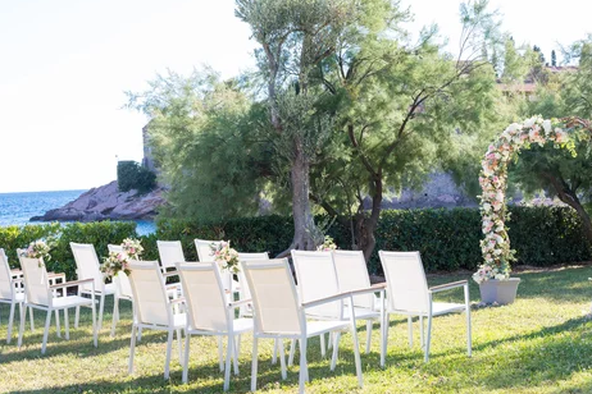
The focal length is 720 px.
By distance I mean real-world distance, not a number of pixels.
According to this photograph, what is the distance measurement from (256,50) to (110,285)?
610 cm

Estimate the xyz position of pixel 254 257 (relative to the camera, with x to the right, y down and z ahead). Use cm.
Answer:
(-44, 64, 757)

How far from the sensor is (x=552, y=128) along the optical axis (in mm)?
8962

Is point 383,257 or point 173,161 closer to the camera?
point 383,257

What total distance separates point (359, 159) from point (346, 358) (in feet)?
26.3

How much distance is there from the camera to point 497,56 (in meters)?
13.9

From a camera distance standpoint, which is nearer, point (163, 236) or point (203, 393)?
point (203, 393)

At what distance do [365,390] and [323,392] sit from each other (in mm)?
312

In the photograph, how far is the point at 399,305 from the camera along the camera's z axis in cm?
666

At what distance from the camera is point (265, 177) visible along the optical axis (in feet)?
46.4

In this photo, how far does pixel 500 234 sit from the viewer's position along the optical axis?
1026cm

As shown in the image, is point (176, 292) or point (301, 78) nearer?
point (176, 292)

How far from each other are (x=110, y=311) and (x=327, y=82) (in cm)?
588

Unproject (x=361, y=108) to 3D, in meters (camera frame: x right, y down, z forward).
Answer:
(1.22, -1.65, 13.33)

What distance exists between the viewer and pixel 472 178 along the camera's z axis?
49.3 ft

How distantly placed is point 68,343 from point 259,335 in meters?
3.41

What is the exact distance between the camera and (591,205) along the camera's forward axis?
1716 centimetres

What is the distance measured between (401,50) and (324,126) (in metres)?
2.35

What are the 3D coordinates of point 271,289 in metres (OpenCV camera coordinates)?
(-0.18, 0.69, 5.35)

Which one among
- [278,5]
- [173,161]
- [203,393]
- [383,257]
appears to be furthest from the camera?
[173,161]

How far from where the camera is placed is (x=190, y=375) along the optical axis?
243 inches

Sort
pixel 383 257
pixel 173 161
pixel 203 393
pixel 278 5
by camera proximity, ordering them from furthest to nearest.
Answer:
pixel 173 161 > pixel 278 5 > pixel 383 257 > pixel 203 393

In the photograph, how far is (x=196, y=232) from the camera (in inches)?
538
